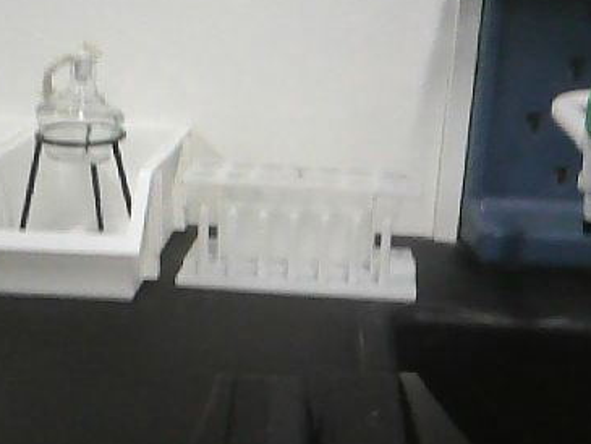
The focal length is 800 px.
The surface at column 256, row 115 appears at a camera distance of 0.870 m.
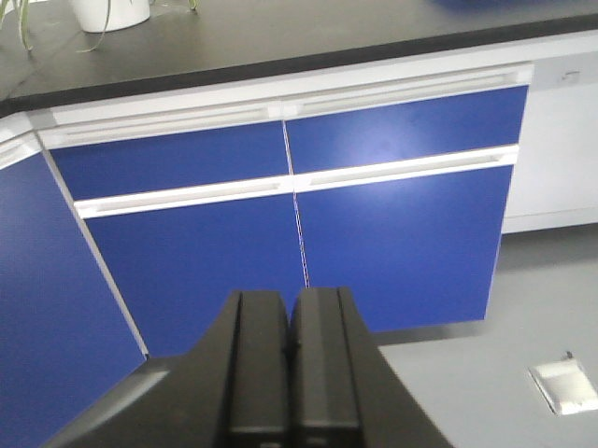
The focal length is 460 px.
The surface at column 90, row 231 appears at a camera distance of 0.876 m.
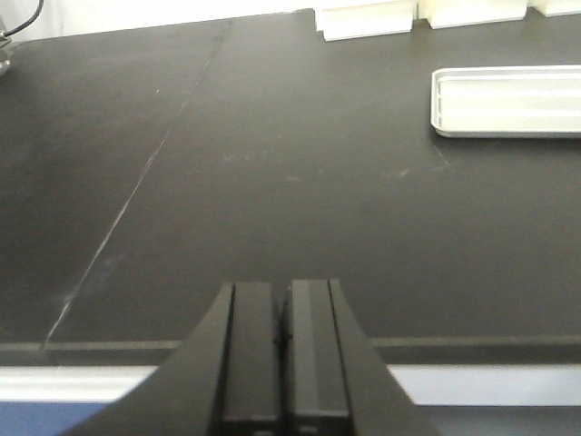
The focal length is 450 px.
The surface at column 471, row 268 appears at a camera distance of 0.288 m.
